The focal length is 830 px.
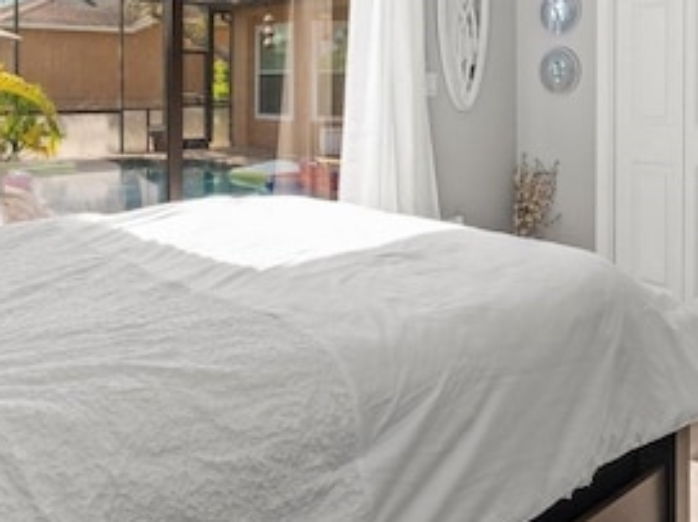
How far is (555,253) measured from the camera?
175cm

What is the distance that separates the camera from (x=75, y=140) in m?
2.96

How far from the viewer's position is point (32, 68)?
2.81 metres

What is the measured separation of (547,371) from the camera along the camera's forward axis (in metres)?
1.46

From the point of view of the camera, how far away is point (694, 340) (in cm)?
176

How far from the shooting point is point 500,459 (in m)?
1.37

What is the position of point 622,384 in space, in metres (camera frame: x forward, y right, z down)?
(1.61, 0.53, 0.23)

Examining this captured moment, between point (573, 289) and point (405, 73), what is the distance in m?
2.09

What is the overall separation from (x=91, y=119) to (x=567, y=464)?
2.14 metres

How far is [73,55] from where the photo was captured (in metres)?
2.89

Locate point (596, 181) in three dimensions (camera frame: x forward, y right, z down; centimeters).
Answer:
(397, 121, -39)

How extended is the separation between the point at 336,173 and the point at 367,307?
242 cm

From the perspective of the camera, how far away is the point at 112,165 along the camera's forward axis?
3062 mm

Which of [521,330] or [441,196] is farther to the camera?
[441,196]

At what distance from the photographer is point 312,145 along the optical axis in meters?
3.71

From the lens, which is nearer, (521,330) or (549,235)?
(521,330)

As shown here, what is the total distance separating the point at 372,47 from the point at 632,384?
216 centimetres

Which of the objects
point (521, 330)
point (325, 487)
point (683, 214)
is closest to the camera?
point (325, 487)

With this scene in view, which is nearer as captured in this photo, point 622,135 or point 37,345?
point 37,345

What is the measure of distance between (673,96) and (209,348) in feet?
9.93

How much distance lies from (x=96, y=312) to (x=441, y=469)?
0.60m

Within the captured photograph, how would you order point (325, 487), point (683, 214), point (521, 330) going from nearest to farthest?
point (325, 487) → point (521, 330) → point (683, 214)

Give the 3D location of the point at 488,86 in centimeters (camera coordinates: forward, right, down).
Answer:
(414, 72, -90)
